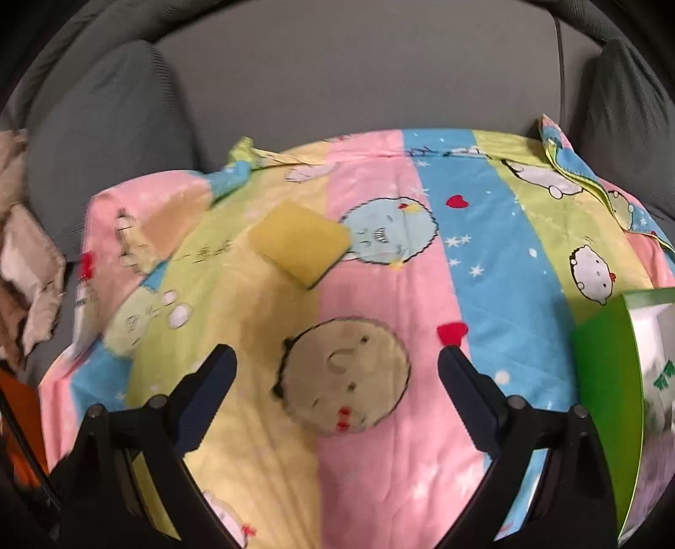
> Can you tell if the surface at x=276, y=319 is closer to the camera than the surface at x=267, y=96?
yes
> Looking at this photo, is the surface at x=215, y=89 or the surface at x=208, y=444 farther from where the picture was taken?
the surface at x=215, y=89
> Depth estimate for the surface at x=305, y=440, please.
approximately 0.159 m
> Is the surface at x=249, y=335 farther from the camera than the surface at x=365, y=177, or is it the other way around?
the surface at x=365, y=177
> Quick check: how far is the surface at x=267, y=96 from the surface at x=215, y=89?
approximately 0.101 m
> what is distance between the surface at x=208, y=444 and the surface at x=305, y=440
approximately 0.088 m
